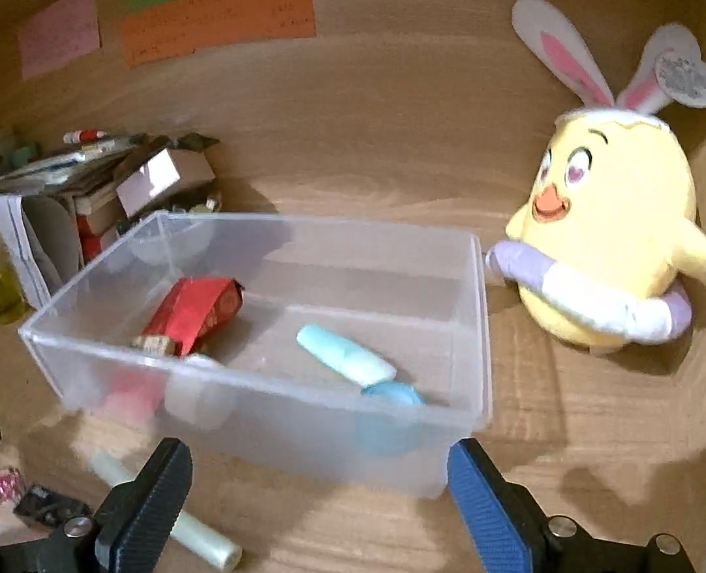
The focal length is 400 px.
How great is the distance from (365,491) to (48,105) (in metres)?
0.550

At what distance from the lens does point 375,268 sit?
29.6 centimetres

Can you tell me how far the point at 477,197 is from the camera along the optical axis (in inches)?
14.49

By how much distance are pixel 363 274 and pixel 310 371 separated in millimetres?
84

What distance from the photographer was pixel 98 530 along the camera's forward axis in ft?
0.189

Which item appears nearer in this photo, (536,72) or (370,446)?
(370,446)

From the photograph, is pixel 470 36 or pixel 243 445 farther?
pixel 470 36

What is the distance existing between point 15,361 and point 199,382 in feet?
0.872

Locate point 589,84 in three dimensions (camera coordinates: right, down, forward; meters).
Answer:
(0.187, -0.165, 0.249)

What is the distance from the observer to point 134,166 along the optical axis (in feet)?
1.058

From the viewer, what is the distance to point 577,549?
58 mm

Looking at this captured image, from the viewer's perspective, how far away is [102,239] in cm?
34.2

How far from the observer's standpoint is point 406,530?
169 mm

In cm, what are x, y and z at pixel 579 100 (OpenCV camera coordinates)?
(20.3, -17.3, 29.2)

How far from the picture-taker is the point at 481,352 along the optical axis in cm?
16.9

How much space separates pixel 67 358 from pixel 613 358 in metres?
0.381

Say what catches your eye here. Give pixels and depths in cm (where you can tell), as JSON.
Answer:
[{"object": "pale green stick", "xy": [194, 536], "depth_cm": 15.0}, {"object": "tape ring", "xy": [390, 396]}, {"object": "mint tube", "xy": [344, 356], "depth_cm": 25.0}, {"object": "red packet", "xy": [194, 317], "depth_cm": 26.9}]

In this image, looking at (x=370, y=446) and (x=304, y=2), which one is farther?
(x=304, y=2)
